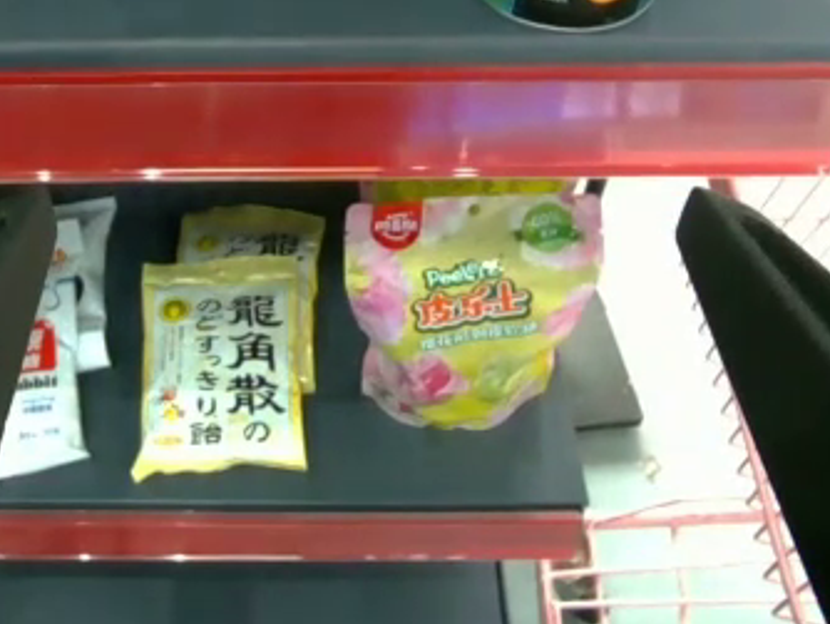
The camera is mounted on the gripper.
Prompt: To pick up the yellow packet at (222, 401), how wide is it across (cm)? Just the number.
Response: 13.1

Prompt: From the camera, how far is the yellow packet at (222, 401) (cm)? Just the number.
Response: 69.1

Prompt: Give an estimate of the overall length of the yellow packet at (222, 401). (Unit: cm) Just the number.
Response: 18.9

